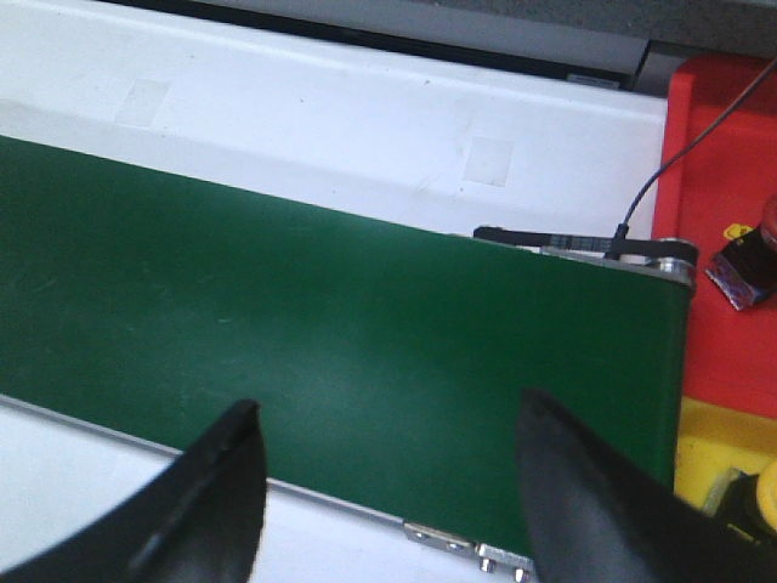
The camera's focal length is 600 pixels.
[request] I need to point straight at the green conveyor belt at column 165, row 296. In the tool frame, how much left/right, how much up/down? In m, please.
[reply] You'd move 0.121 metres to the left and 0.051 metres down.
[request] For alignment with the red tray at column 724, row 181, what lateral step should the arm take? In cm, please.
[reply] Estimate: 22.7 centimetres to the right.
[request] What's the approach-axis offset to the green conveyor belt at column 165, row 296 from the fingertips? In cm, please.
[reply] I'd say 19.7 centimetres.
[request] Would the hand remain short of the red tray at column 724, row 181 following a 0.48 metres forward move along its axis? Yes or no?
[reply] No
